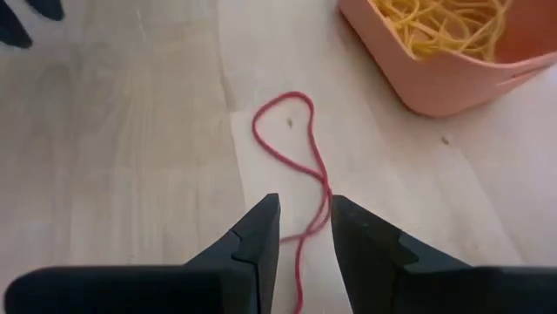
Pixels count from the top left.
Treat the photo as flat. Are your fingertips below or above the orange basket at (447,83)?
below

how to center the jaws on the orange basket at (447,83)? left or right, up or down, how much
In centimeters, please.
right: 8 / up: 4

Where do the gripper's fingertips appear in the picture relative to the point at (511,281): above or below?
above

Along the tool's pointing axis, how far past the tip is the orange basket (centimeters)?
6

